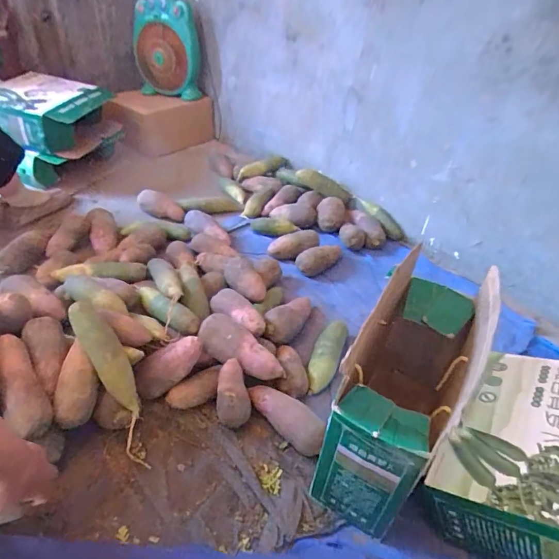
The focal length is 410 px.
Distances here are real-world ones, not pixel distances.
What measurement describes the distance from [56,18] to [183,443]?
155.8 centimetres

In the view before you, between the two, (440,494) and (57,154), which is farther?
(57,154)

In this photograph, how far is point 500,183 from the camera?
1052mm

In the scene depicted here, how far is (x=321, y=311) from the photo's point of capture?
108.1cm

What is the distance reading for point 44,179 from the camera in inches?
50.91

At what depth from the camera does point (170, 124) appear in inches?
65.15

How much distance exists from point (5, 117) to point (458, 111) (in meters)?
1.23

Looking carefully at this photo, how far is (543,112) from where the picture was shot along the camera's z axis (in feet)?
3.17

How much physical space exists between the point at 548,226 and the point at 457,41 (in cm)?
48.8

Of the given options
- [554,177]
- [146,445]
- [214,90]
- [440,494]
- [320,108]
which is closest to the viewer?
[440,494]

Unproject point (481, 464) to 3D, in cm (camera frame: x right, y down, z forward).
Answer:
(30.7, 28.0, 62.9)

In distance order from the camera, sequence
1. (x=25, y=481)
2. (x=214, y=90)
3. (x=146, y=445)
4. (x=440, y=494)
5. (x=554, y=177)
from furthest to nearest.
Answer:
(x=214, y=90) → (x=554, y=177) → (x=146, y=445) → (x=440, y=494) → (x=25, y=481)

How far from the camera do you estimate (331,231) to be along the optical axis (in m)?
1.29

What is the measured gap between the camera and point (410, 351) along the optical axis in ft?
2.76

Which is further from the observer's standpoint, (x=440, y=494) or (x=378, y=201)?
(x=378, y=201)

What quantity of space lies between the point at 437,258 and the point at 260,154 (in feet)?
2.49

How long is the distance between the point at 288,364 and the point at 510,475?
0.42 metres

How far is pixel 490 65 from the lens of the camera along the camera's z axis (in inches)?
37.48

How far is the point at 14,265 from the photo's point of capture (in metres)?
1.03

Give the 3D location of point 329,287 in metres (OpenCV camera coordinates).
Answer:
(0.137, 0.022, 1.134)

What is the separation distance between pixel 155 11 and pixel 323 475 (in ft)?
4.68

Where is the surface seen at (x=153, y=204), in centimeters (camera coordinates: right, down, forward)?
(-38.8, -23.0, 128.1)

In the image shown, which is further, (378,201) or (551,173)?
(378,201)
